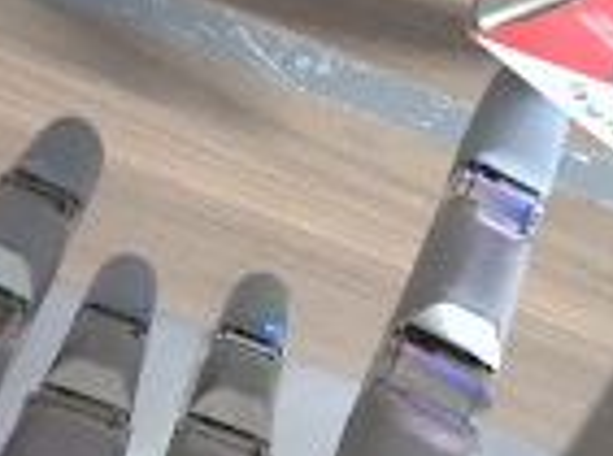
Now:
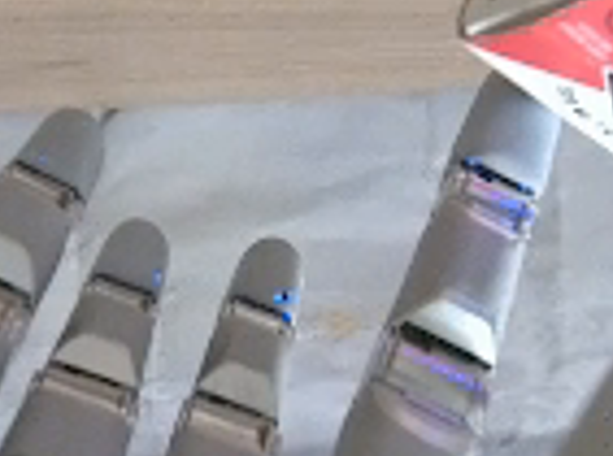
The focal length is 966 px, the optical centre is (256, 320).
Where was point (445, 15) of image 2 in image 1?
out of view
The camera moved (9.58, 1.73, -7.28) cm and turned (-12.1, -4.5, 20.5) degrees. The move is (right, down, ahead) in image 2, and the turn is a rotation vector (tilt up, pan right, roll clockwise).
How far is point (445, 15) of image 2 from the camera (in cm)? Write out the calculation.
In image 1: out of view, so can't triangulate
Depth by eye ≈ 40.4 cm
